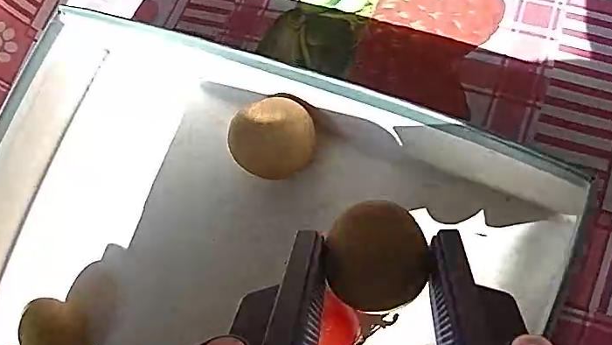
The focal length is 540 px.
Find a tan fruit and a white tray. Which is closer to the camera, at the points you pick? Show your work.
Tan fruit: pixel (379, 259), depth ~ 11.1 cm
White tray: pixel (107, 165), depth ~ 19.2 cm
Compare the depths: 11.1 < 19.2
Answer: tan fruit
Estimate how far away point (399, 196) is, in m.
0.15
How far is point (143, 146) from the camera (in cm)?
18.9
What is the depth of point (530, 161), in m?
0.12
